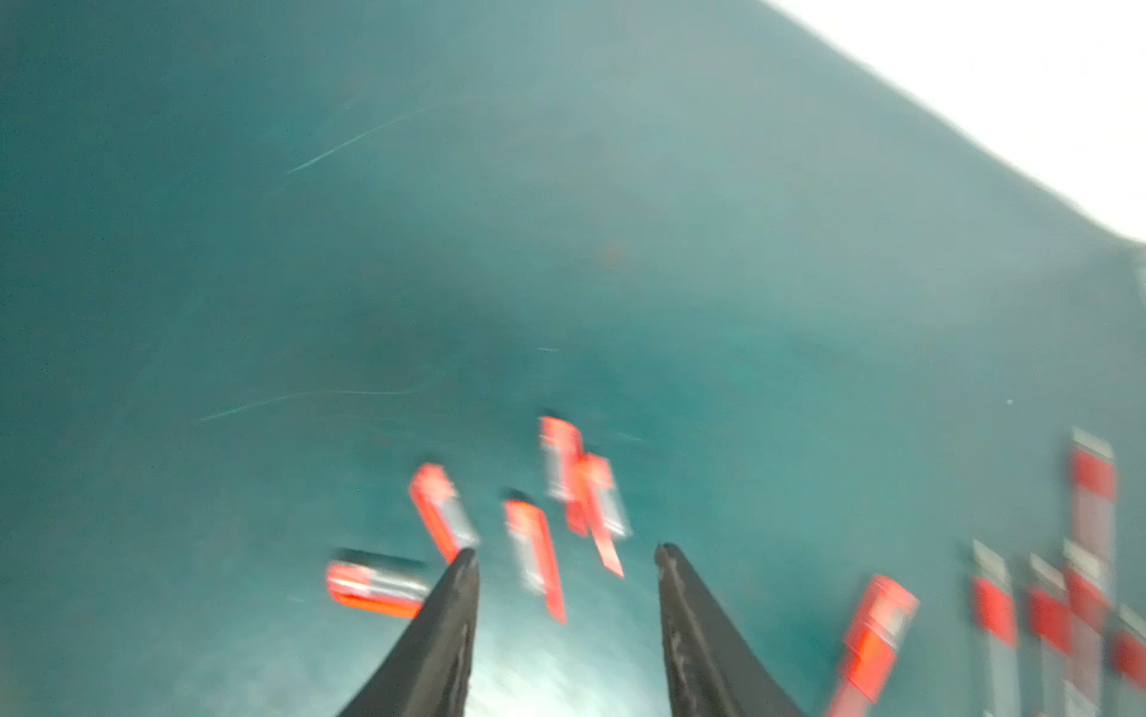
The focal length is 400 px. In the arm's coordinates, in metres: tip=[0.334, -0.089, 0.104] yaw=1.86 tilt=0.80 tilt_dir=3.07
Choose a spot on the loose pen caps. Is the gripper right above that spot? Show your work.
Loose pen caps: at (535, 553)
Where the gripper would land: (496, 521)
Gap right in the image: about 0.018 m
Gap up in the image: about -0.014 m
Image right, in the arm's axes = (cos(yaw), sin(yaw)) = (cos(1.86), sin(1.86)) = (-0.285, 0.958)
Image up, in the arm's axes = (-sin(yaw), cos(yaw)) = (-0.958, -0.285)
Move = gap right * image right + gap up * image up = 0.018 * (-0.285, 0.958) + (-0.014) * (-0.958, -0.285) = (0.008, 0.021) m
Goal = tip + move = (0.334, -0.089) + (0.008, 0.021) = (0.342, -0.068) m
Length of the move = sqrt(0.008^2 + 0.021^2) = 0.022 m
Lined up (within 0.02 m)? 0.022 >= 0.02, so no
